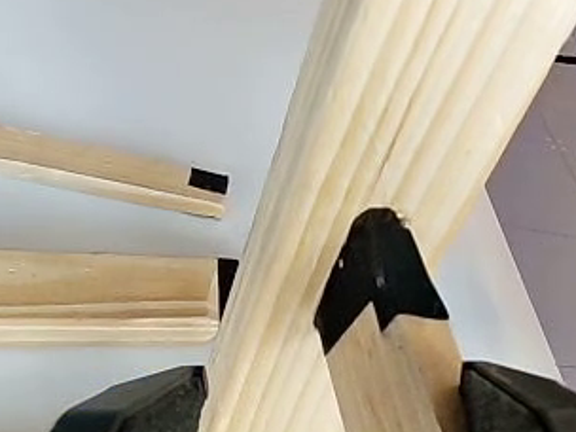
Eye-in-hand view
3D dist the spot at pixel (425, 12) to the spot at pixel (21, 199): 21 cm.
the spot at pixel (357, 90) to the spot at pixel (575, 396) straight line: 6 cm.
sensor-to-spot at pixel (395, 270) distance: 11 cm.
